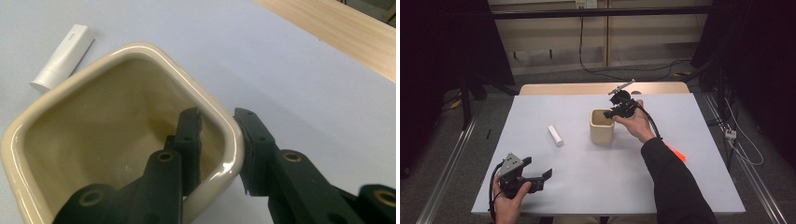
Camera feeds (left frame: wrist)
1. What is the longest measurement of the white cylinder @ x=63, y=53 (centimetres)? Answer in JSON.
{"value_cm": 9.0}
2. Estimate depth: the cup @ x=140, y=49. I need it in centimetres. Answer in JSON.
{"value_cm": 10.6}
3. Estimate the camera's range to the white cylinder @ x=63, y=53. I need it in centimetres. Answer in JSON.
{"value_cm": 21.7}
